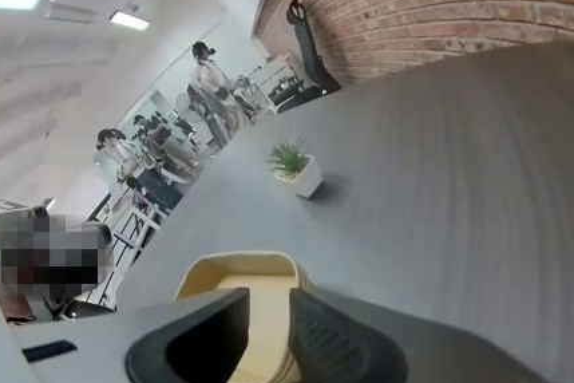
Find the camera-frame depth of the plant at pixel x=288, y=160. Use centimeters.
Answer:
28.6 cm from the camera.
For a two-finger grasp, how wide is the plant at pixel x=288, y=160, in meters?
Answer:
Around 0.051 m across.
